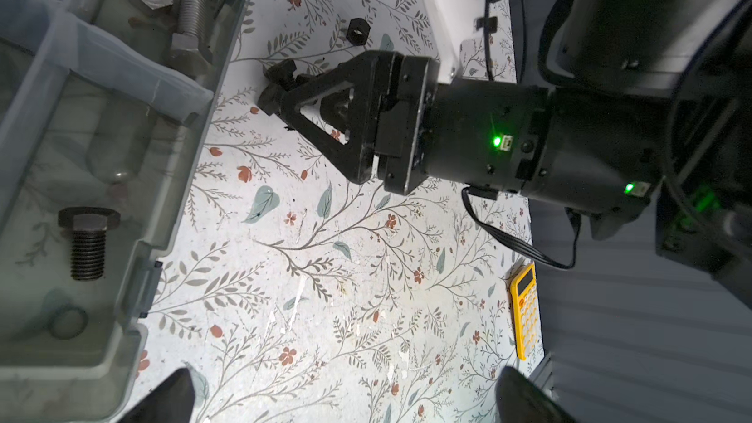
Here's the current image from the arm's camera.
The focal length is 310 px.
**Would nudging the camera leftward bring the screw at (88, 222) closer to the middle of the view?**
yes

**If the camera pans left, does the screw at (88, 222) leave the frame earlier or later than whatever is at the centre right now?**
later

